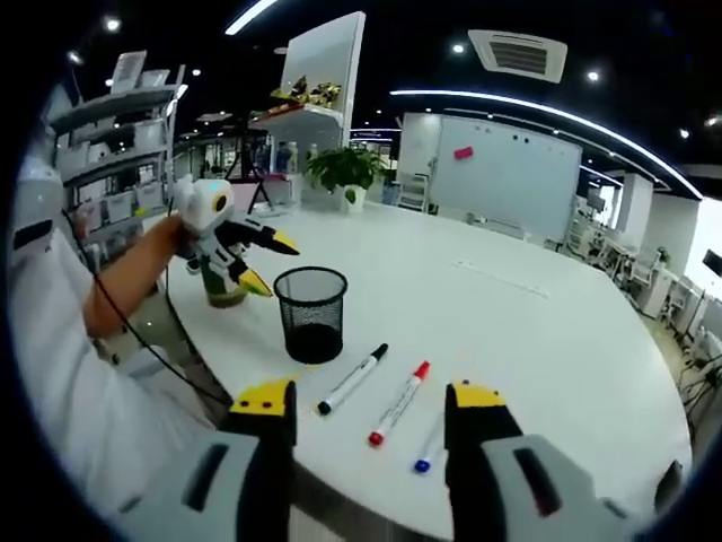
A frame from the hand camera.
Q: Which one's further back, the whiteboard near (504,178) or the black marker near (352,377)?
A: The whiteboard.
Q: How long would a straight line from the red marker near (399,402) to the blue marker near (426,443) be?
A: 2.2 inches.
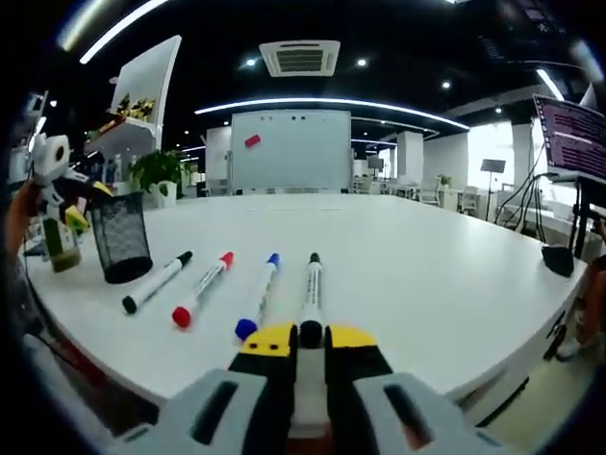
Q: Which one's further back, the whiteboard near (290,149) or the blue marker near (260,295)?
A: The whiteboard.
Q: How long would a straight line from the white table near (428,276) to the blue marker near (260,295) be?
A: 6.7 inches.
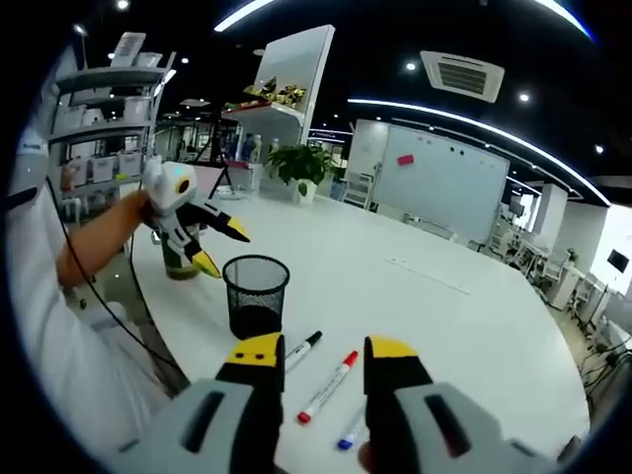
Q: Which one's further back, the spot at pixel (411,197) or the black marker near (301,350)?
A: The spot at pixel (411,197).
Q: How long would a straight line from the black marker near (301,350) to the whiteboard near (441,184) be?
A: 52.4 inches.
